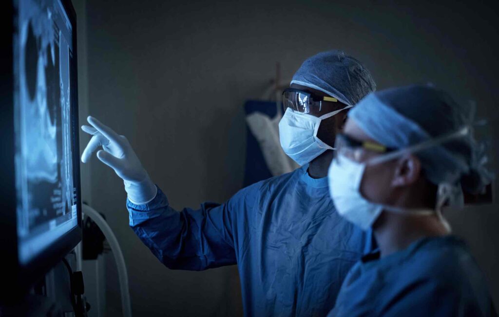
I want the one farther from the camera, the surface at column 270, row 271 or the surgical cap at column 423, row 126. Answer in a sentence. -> The surface at column 270, row 271 is the farther one.
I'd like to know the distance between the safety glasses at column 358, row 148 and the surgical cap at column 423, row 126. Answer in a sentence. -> They're about 12.2 cm apart.
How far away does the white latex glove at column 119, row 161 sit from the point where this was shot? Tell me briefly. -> Roughly 124.9 cm from the viewpoint.
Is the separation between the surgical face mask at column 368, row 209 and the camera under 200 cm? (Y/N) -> Y
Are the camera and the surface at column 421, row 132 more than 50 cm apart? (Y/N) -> Y
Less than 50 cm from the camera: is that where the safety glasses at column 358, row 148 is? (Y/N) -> N
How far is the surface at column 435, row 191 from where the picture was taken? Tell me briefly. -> Somewhere near 99.7 cm.
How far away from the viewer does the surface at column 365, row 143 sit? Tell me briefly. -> Somewhere near 97.8 cm.
